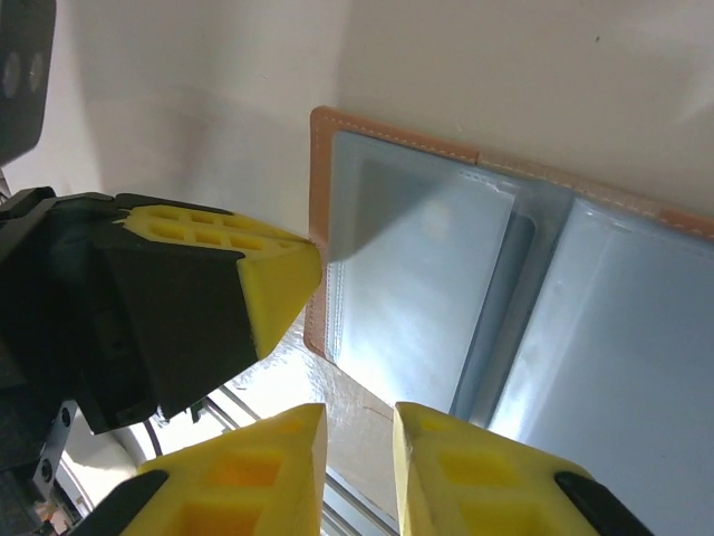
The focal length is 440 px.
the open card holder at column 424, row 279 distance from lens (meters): 0.133
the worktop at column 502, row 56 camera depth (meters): 0.103
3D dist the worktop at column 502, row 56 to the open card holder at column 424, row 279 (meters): 0.063
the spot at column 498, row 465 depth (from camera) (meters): 0.070
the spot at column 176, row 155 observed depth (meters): 0.221
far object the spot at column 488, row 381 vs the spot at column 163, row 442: spot at column 163, row 442
